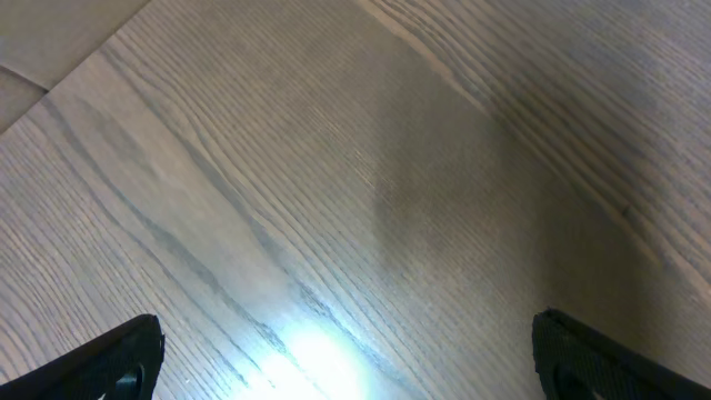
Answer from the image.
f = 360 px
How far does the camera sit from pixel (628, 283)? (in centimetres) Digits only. 25.1
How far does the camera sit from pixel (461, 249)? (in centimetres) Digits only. 26.5
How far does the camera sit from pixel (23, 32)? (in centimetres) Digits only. 27.9
